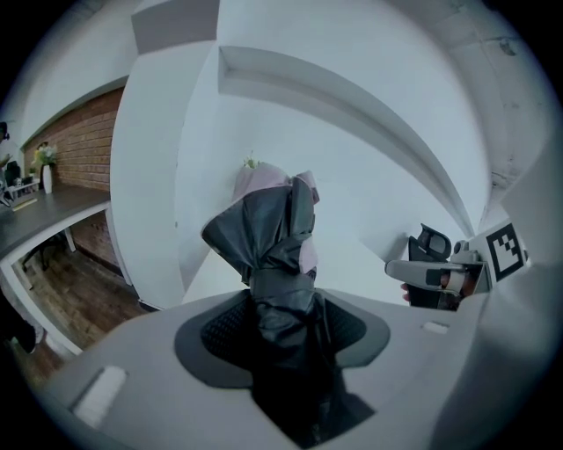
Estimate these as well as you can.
How far is the spot at (192, 127) from me, looking through this camera?
(1) 624 millimetres
(2) 363 millimetres
Answer:
(2)
how far is it the spot at (199, 311) to the spot at (192, 127)
(1) 573 millimetres
(2) 384 millimetres
(3) 856 millimetres
(4) 257 millimetres
Answer:
(1)
the spot at (386, 278) further than 300 millimetres from cam
(1) Yes
(2) No
Answer:
(1)
What's the depth to the spot at (163, 180)?
(1) 543 millimetres
(2) 366 millimetres
Answer:
(2)
Check: the spot at (333, 312) nearer than 30 millimetres to camera?
(1) No
(2) Yes
Answer:
(1)
How far does the spot at (323, 248) lie from the point of view of this shot?
(1) 576 millimetres
(2) 2345 millimetres
(3) 1162 millimetres
(4) 4731 millimetres
Answer:
(1)
If I'm looking through this camera, how far away is the spot at (228, 116)?
(1) 472 millimetres
(2) 125 millimetres
(3) 243 millimetres
Answer:
(1)
Camera distance of the spot at (199, 311)?
(1) 37 millimetres
(2) 63 millimetres
Answer:
(2)
